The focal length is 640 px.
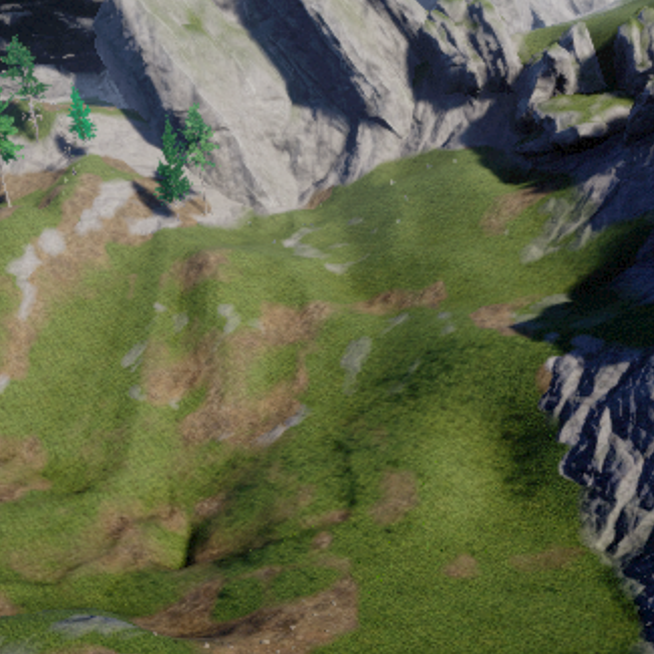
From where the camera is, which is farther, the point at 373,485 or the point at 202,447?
the point at 202,447

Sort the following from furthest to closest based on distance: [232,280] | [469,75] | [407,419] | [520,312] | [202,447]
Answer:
[469,75]
[232,280]
[520,312]
[202,447]
[407,419]

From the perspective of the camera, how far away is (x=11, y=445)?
4616 cm

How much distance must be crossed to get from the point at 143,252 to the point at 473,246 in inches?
1250

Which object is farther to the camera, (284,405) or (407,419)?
(284,405)

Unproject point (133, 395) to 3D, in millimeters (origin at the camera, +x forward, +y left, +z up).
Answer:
(50139, 15699, -5574)

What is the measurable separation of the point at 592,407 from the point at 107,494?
30.4 m

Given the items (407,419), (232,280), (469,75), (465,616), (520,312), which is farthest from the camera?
(469,75)

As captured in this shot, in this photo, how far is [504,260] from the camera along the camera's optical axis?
57.9 metres

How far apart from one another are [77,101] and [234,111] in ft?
61.4

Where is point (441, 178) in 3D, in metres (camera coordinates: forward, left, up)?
(70.90, -11.30, 15.50)

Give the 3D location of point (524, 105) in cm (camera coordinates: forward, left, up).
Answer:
(7001, -1902, 2221)

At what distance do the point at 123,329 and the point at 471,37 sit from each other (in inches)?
2043

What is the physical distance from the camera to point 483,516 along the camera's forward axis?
36663mm

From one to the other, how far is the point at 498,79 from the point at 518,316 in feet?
124

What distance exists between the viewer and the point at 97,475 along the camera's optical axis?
1746 inches

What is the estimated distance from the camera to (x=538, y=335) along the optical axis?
147ft

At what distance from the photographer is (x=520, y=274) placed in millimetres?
55684

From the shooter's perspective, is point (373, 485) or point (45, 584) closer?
point (45, 584)

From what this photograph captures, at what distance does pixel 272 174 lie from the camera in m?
78.8

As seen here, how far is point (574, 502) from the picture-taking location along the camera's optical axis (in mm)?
36085

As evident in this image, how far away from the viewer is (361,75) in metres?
78.1

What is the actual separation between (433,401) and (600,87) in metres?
41.6
